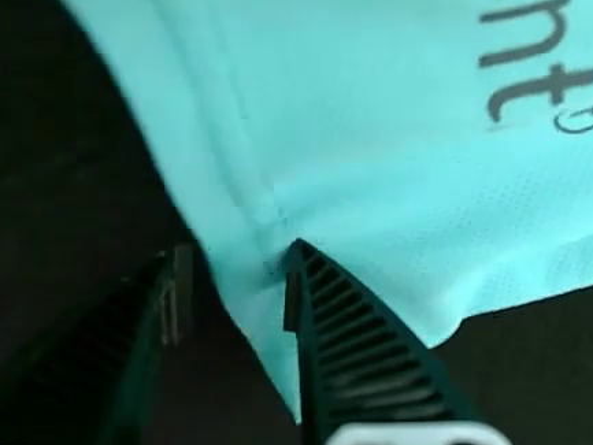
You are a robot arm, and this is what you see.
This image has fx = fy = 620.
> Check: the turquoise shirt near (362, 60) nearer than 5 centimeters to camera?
No.
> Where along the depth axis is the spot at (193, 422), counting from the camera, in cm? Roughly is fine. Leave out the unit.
17
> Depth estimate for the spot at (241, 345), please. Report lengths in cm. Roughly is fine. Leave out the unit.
16
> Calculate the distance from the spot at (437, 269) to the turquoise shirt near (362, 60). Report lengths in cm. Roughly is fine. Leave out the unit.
5
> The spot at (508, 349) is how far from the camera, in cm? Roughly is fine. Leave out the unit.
17
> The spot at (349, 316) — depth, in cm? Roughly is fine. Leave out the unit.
11
